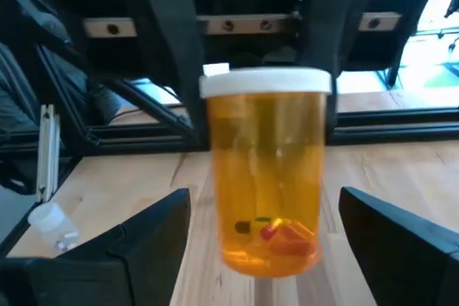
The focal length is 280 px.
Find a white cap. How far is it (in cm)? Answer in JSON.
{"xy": [264, 79], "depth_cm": 8.4}
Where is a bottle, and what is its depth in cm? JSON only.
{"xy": [53, 224], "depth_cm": 32.5}
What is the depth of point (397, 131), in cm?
46.2
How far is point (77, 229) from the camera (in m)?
0.374
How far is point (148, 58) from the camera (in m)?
0.143
